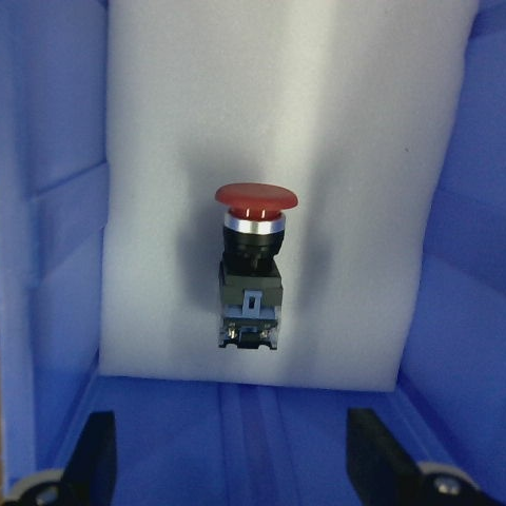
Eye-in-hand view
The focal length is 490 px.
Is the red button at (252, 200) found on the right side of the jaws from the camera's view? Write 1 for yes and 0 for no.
1

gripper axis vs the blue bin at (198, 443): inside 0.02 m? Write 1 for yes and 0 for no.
0

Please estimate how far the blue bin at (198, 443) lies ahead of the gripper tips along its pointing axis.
Approx. 8.2 cm

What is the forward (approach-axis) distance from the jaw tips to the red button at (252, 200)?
Approx. 7.2 cm

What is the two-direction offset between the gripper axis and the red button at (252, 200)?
1.5 cm to the right; 7.7 cm up

